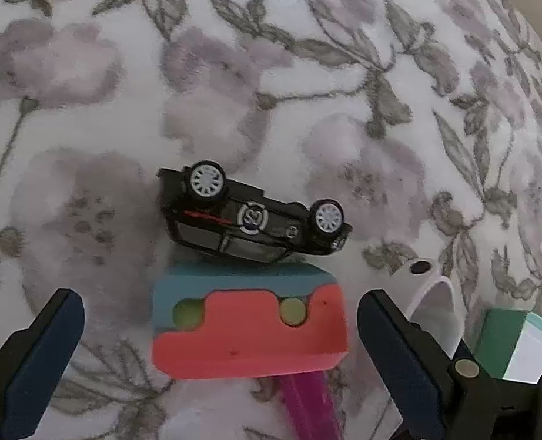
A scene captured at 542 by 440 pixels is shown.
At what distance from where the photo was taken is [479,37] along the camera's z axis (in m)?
0.225

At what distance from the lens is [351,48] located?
17.4 centimetres

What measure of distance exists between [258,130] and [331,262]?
6.6cm

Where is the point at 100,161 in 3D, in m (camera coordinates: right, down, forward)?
(-0.066, -0.023, 0.129)

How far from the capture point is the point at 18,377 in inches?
2.42

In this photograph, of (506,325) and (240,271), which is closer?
(240,271)

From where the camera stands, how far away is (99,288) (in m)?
0.125

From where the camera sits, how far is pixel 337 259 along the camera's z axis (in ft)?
0.529

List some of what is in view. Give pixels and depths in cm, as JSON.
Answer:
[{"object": "pink lighter", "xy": [317, 428], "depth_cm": 14.4}, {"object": "black toy car", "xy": [253, 217], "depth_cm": 11.7}]

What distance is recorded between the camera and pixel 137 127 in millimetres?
135

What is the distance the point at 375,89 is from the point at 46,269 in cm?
17.7

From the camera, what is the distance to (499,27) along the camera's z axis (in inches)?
9.59

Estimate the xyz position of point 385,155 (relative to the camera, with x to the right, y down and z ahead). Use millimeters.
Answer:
(59, -32, 175)

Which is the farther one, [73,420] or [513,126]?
[513,126]

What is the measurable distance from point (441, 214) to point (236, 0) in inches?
6.13

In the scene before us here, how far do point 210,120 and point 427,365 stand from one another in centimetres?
12.1

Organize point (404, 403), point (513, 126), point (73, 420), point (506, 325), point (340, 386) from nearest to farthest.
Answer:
point (404, 403) < point (73, 420) < point (340, 386) < point (506, 325) < point (513, 126)

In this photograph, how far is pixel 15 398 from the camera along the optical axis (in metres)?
0.059
